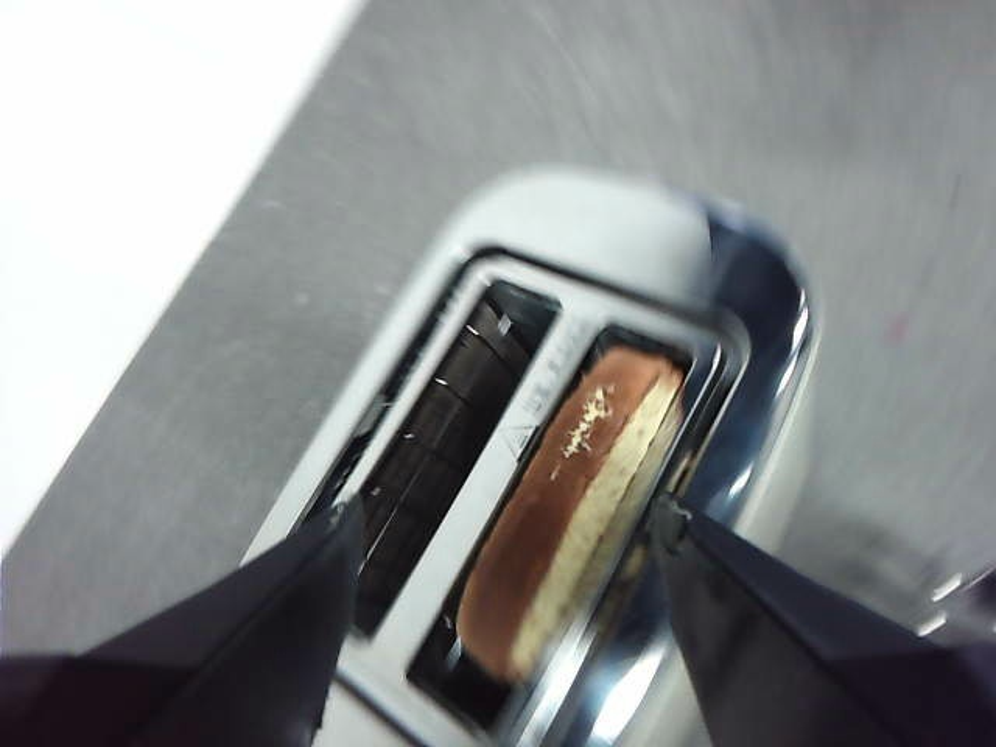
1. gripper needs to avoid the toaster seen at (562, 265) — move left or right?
Left
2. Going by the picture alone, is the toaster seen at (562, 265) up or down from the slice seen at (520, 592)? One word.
Up
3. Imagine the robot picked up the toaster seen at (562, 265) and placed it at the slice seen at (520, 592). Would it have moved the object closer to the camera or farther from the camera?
Closer
